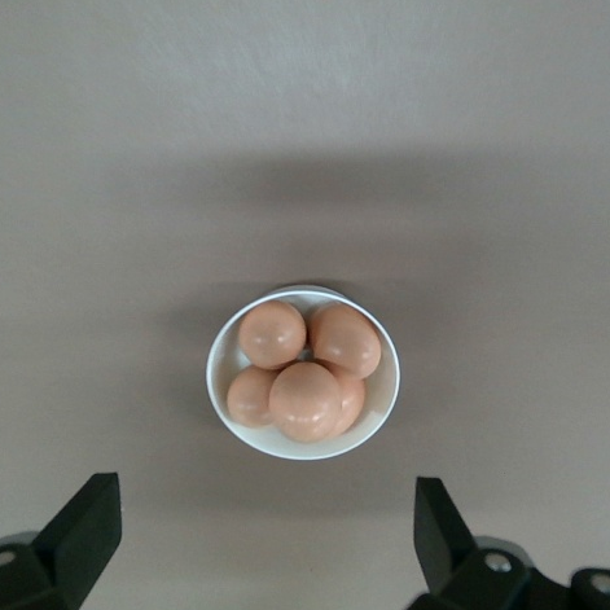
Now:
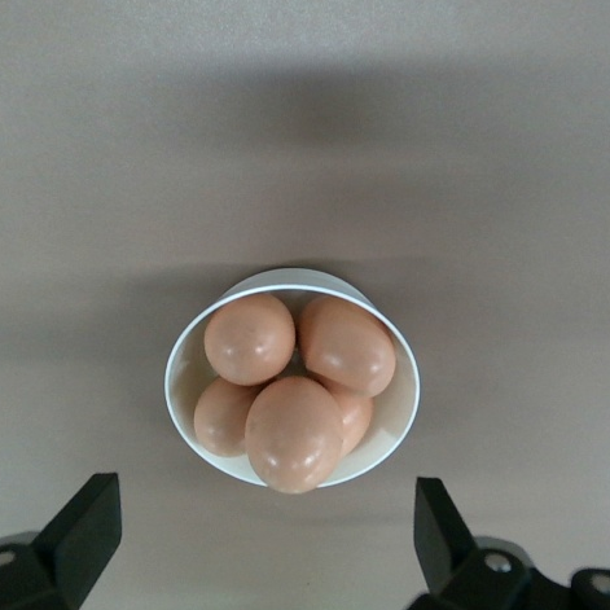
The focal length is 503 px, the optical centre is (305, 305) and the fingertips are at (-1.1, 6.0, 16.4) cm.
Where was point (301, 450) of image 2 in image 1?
[311, 410]
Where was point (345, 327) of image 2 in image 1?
[343, 325]
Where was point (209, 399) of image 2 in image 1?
[240, 381]
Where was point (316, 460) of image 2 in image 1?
[321, 418]
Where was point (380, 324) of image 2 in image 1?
[370, 323]
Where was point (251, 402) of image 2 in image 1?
[273, 380]
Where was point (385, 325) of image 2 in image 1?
[373, 324]
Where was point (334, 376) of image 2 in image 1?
[335, 360]
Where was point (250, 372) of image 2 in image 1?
[274, 356]
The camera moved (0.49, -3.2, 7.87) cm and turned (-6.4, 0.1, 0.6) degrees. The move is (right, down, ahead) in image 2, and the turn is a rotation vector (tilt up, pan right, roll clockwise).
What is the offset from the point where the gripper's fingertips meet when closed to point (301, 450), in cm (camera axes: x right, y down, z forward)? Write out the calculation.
In image 1: (311, 410)
Lens distortion: small
With the camera's turn undone = (311, 410) rotated by (6.4, -0.1, -0.6) degrees = (311, 352)
Shift in y = 352 - 450 = -98 px
Pixels from centre = 352 - 305 = 47 px
Depth = (focal length * move down - pixels from centre * move ahead) / shift = (503 * (-3.2) - 47 * 7.87) / (-98) = (-1609.6 - 369.89) / (-98) = -1979.49 / (-98) = 20.2 cm
Right of the camera = (x - centre x) * depth / focal length = (301 - 305) * 20.2 / 503 = -0.2 cm
Down from the camera = (y - centre y) * depth / focal length = (450 - 305) * 20.2 / 503 = 5.8 cm
Offset = (right, down, depth) - fingertips = (-0.2, 5.8, 20.2) - (-1.1, 6.0, 16.4) = (0.9, -0.2, 3.8) cm
Is that point where the fingertips would close? no
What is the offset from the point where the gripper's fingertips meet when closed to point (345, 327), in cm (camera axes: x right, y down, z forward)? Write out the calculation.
In image 1: (343, 325)
Lens distortion: small
With the camera's turn undone = (343, 325) rotated by (6.4, -0.1, -0.6) degrees = (342, 268)
Shift in y = 268 - 327 = -59 px
Pixels from centre = 268 - 305 = -37 px
Depth = (focal length * move down - pixels from centre * move ahead) / shift = (503 * (-3.2) - (-37) * 7.87) / (-59) = (-1609.6 - (-291.19)) / (-59) = -1318.41 / (-59) = 22.3 cm
Right of the camera = (x - centre x) * depth / focal length = (345 - 305) * 22.3 / 503 = 1.8 cm
Down from the camera = (y - centre y) * depth / focal length = (327 - 305) * 22.3 / 503 = 1.0 cm
Offset = (right, down, depth) - fingertips = (1.8, 1.0, 22.3) - (-1.1, 6.0, 16.4) = (2.9, -5.0, 5.9) cm
Is that point where the fingertips would close? no
